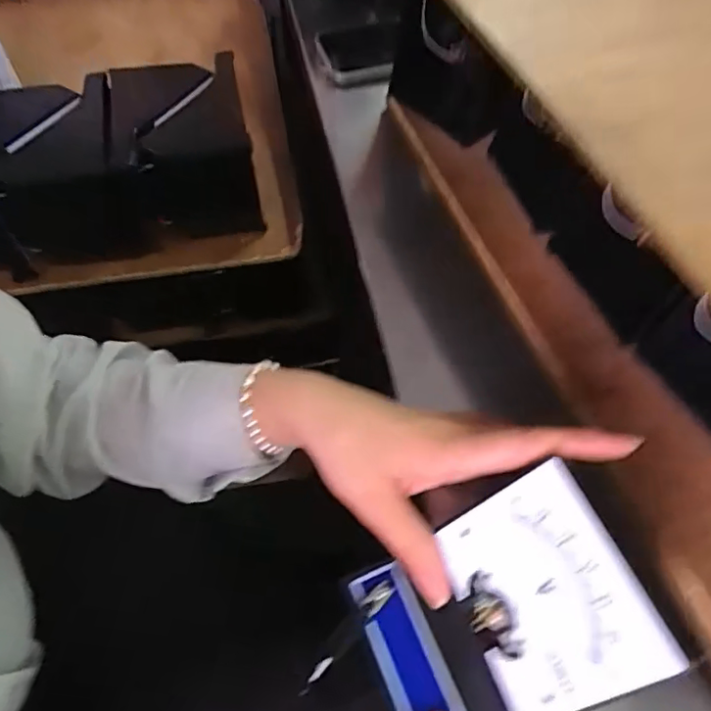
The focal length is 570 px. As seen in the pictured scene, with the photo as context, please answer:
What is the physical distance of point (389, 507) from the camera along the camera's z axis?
0.293 m

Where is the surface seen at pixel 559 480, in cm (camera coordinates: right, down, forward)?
(9.2, 5.6, 25.8)

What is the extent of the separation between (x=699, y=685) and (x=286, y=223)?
1.471ft

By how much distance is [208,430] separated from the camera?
34.2 cm

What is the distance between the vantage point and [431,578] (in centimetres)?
28.8

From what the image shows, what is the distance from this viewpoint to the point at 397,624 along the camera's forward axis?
0.965 feet

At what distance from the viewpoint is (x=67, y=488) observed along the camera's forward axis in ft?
1.296

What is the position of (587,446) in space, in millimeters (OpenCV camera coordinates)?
(107, 42, 266)

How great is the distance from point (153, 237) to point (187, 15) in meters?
0.384

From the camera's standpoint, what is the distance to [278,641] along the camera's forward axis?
450 millimetres

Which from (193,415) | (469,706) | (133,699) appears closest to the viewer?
(469,706)

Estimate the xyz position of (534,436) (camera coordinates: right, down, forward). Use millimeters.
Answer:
(86, 39, 277)

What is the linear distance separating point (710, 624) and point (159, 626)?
37.9 cm

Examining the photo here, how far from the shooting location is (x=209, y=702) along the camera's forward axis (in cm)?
42.9

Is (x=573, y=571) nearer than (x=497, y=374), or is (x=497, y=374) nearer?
(x=573, y=571)

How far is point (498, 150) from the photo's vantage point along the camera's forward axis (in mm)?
493

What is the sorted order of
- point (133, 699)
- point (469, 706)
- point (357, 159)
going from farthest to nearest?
point (357, 159), point (133, 699), point (469, 706)

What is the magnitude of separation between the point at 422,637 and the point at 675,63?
355 millimetres

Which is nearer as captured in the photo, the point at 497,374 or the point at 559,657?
the point at 559,657

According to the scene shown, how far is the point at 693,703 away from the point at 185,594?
1.162 ft

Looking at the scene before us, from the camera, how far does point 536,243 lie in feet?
1.406

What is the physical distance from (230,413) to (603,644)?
219 mm
